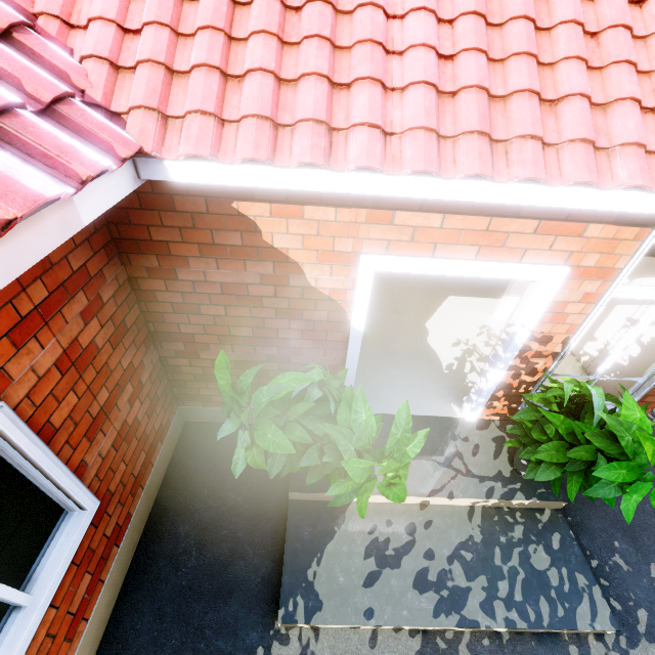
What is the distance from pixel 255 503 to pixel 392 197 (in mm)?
3392

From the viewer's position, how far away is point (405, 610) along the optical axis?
2.89 metres

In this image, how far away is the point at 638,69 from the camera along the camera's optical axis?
7.14ft

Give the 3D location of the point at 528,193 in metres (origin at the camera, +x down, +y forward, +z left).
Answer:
(-0.85, 2.09, -1.29)

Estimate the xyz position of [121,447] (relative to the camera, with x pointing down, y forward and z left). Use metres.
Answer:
(1.06, 2.89, 1.82)

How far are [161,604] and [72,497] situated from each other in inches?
58.0

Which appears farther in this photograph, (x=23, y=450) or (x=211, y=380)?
(x=211, y=380)

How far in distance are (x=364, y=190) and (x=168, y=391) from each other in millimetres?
3119

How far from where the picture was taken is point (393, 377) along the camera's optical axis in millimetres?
4668

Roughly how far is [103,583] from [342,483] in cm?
235

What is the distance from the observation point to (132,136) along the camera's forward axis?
6.23 ft

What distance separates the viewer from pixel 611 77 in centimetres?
213

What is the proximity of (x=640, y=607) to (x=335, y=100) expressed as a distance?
5159 millimetres

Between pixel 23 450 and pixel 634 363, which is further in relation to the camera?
pixel 634 363

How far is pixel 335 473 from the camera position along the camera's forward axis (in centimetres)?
275

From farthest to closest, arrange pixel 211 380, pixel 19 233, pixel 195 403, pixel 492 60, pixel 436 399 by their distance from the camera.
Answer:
1. pixel 436 399
2. pixel 195 403
3. pixel 211 380
4. pixel 492 60
5. pixel 19 233

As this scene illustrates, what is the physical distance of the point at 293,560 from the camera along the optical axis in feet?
10.2

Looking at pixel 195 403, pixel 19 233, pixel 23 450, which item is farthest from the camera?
pixel 195 403

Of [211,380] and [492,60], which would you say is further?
[211,380]

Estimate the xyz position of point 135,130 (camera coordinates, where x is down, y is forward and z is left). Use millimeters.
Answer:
(-1147, 1906, 1117)

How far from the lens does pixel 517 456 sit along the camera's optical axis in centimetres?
361

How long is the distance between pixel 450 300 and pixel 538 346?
9.59ft

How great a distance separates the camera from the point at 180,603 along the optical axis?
2.95m
